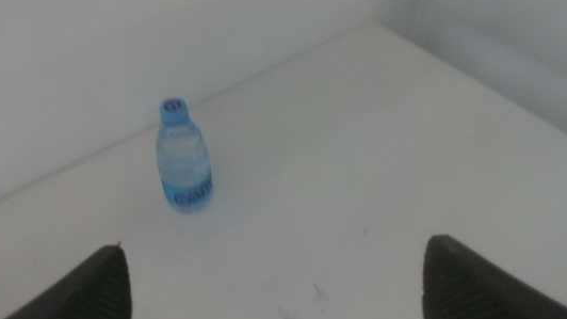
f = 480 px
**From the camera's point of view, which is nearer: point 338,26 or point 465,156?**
Point 465,156.

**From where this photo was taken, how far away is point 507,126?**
753mm.

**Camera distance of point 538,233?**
626mm.

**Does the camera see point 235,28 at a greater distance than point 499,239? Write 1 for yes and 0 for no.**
1

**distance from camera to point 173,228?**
627mm.

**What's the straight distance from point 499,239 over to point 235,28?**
476mm.

